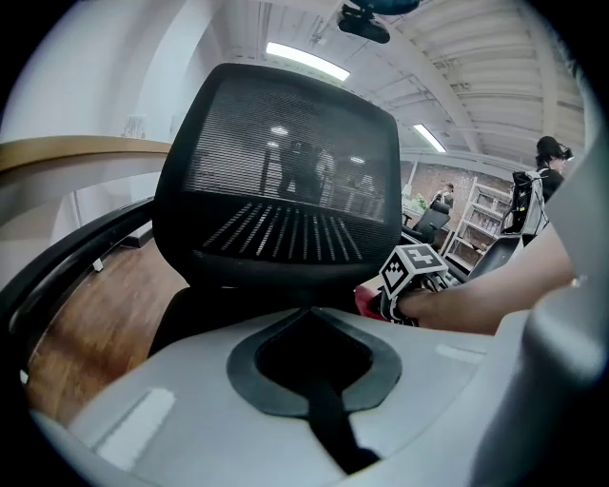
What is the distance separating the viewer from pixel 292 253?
0.934 ft

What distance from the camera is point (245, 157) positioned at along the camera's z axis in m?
0.21

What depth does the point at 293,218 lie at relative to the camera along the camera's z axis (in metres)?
0.26

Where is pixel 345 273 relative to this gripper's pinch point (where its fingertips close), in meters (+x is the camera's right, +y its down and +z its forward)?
(0.091, 0.027, 0.229)

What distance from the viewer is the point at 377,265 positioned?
324 millimetres

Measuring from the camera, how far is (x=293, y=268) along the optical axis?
0.31 meters

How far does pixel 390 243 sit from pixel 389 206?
8.4cm

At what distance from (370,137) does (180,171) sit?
38.4cm

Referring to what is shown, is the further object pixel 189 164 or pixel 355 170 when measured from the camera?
pixel 355 170

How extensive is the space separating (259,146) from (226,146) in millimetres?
55

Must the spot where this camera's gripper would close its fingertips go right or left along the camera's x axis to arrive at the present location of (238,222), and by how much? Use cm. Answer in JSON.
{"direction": "left", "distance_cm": 12.1}

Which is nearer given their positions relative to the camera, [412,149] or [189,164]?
[189,164]

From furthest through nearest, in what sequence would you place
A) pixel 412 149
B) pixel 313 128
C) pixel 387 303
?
pixel 412 149, pixel 313 128, pixel 387 303

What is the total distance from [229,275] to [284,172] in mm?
232

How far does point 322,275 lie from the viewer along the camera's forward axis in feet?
1.10

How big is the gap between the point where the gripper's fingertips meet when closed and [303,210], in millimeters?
188

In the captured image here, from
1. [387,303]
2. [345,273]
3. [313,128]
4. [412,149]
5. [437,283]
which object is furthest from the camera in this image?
[412,149]

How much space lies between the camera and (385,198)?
0.29m

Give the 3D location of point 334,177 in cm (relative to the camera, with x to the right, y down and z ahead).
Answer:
(5.7, -12.4, 26.4)

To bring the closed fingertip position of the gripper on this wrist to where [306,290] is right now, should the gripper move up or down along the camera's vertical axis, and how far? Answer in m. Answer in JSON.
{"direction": "down", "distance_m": 0.078}

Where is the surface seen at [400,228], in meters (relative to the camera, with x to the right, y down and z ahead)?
(0.220, -0.028, 0.299)

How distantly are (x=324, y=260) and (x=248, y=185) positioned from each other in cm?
20.9

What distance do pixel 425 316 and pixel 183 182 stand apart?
41.2cm

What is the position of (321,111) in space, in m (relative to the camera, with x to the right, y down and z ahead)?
(0.033, -0.272, 0.241)

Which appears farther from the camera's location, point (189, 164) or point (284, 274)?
point (284, 274)

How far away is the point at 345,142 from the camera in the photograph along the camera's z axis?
0.855ft

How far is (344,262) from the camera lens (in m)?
0.31
